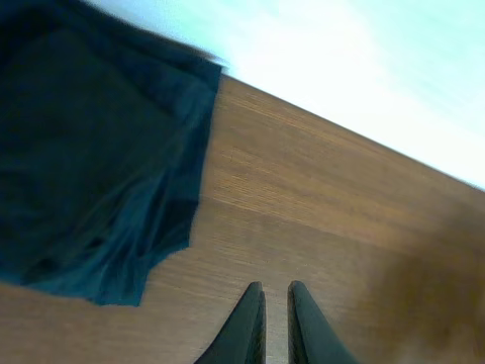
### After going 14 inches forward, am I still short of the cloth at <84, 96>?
no

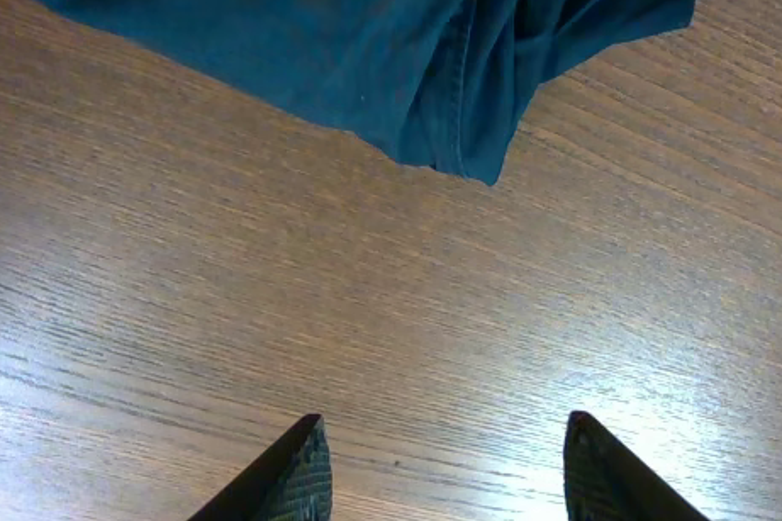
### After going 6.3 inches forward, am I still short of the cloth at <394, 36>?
no

